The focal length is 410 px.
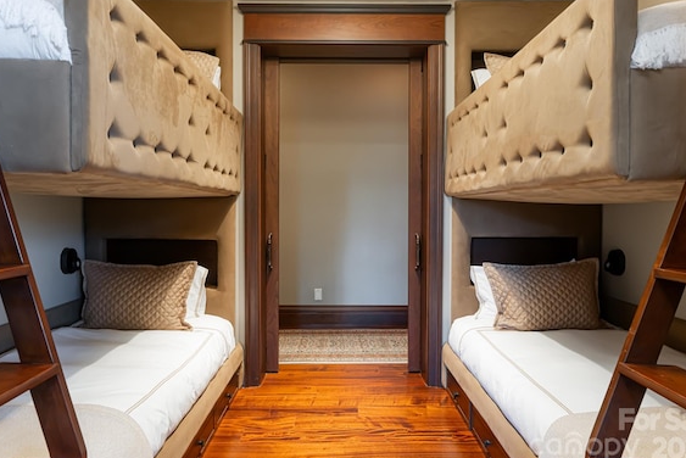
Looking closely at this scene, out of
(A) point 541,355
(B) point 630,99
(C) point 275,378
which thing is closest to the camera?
(B) point 630,99

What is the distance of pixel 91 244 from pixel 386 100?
8.78 feet

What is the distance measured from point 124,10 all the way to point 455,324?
217cm

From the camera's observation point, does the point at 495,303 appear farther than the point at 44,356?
Yes

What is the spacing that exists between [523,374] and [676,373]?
0.60m

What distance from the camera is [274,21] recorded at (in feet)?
8.21

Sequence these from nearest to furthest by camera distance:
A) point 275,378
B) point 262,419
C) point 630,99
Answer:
point 630,99
point 262,419
point 275,378

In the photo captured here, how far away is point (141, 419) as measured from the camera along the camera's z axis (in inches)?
51.1

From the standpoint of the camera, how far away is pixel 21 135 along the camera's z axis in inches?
40.2

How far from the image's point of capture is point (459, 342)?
7.35 feet

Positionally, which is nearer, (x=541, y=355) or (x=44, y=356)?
(x=44, y=356)

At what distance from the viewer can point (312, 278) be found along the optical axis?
3916 mm

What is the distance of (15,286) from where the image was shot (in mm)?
1013

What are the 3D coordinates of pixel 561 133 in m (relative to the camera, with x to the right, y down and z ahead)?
(0.63, -0.28, 1.16)

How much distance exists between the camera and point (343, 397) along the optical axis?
242 cm

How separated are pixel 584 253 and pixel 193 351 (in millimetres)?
2316

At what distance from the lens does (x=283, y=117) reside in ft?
12.6

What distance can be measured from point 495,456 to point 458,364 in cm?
50

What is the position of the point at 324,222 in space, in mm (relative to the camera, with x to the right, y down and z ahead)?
(-170, -66, 3905)

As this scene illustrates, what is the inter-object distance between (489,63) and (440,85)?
0.31m

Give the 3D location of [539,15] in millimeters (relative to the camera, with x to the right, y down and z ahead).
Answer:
(1206, -1313, 2454)

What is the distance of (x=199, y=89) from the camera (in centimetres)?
179

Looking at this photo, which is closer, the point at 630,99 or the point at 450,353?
the point at 630,99
